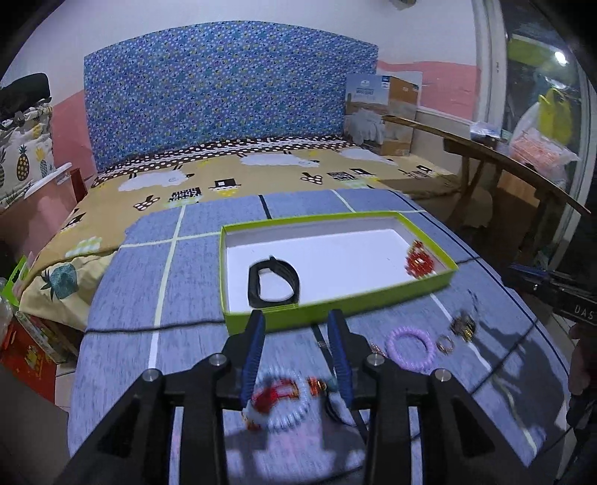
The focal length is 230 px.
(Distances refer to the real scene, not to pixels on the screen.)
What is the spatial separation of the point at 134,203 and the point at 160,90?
85.4 centimetres

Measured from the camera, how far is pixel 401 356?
181 millimetres

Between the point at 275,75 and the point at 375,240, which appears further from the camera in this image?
the point at 275,75

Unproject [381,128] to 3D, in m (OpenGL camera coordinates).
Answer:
(0.504, 0.744, -1.124)

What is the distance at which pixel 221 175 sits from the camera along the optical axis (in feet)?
2.58

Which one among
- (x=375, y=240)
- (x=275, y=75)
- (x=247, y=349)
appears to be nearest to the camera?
(x=247, y=349)

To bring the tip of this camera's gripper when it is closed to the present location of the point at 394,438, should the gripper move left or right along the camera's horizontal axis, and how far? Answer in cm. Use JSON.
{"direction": "right", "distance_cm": 2.6}

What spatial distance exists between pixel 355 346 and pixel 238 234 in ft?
0.81

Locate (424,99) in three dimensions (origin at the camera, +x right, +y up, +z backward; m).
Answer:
(0.861, 1.046, -1.086)

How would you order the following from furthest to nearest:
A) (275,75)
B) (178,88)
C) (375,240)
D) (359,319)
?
(275,75)
(178,88)
(375,240)
(359,319)

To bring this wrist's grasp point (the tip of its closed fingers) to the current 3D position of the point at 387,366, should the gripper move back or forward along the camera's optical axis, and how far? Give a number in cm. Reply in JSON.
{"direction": "back", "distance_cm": 6.0}

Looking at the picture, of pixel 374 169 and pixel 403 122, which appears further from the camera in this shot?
pixel 374 169

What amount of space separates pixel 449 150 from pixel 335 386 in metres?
0.63

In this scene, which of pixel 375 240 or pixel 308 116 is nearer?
pixel 375 240

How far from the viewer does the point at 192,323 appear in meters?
0.20

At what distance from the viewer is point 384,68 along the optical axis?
119.8 cm

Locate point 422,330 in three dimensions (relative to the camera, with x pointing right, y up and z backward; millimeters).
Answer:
(133, -77, -205)

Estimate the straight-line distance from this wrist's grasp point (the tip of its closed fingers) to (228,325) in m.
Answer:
0.09

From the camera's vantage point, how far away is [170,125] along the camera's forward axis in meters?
1.03

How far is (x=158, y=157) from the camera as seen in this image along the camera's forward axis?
104.6cm

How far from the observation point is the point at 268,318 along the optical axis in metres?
0.19

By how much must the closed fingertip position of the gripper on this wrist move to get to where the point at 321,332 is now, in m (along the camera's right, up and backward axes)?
(0.025, -0.037, -0.077)

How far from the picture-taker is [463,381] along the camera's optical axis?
5.93 inches

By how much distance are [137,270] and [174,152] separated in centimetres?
114.2

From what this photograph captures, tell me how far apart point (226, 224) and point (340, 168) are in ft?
2.29

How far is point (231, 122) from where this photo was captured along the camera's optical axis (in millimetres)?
1171

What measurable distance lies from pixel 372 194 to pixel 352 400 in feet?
1.60
